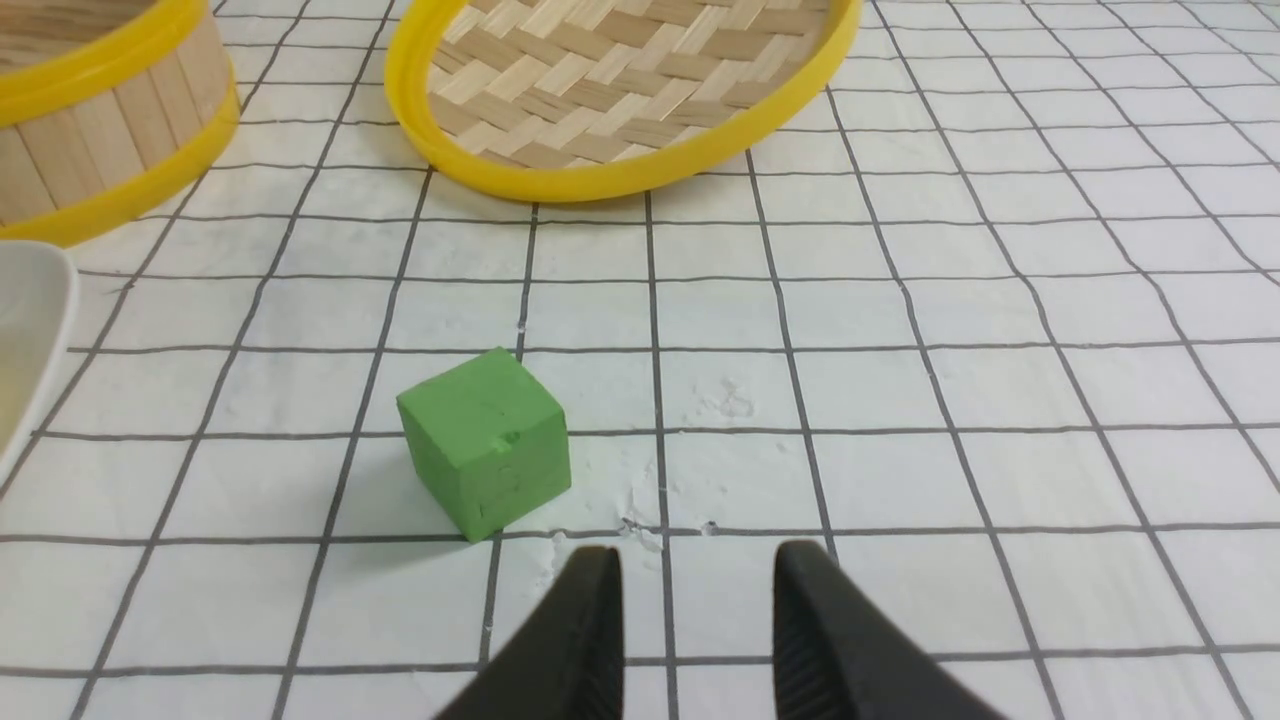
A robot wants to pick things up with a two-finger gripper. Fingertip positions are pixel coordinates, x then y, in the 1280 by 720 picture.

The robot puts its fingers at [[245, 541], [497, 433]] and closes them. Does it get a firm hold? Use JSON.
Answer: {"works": false, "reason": "finger_hits_object"}

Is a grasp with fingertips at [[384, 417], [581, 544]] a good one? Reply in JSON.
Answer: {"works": true}

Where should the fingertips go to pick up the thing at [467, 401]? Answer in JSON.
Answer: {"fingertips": [[373, 531], [597, 418]]}

